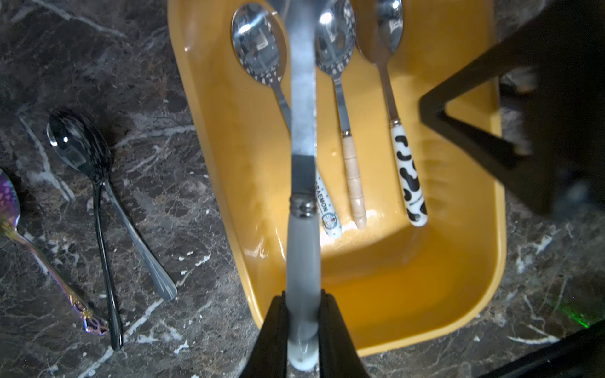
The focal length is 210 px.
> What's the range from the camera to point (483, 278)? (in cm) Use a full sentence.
In camera coordinates, point (483, 278) has a depth of 14 cm.
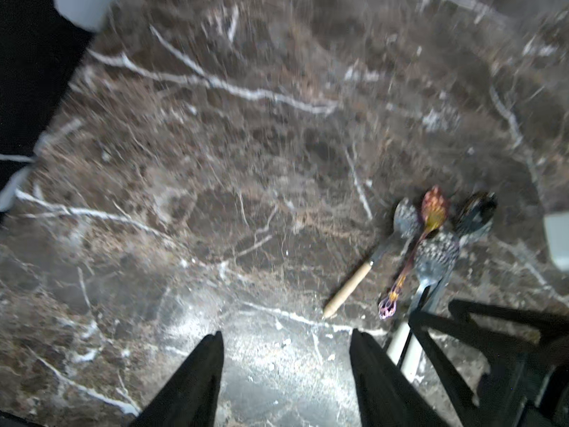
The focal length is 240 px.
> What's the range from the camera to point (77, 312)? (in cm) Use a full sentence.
In camera coordinates, point (77, 312) has a depth of 25 cm.
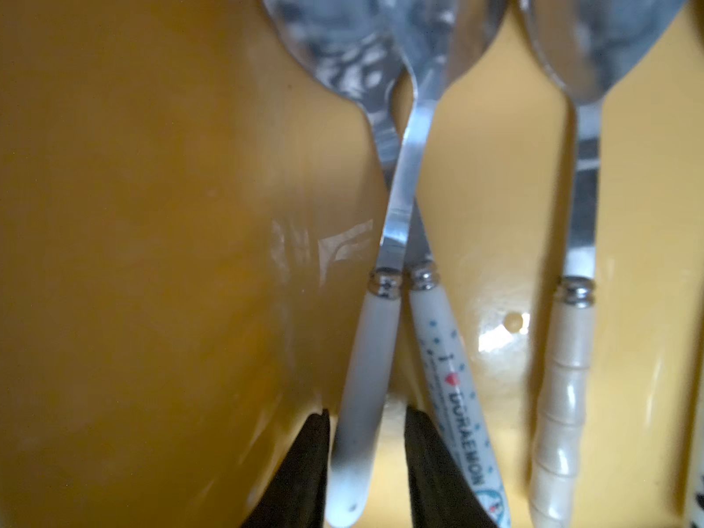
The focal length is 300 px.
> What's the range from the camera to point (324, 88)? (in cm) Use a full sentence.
In camera coordinates, point (324, 88) has a depth of 8 cm.
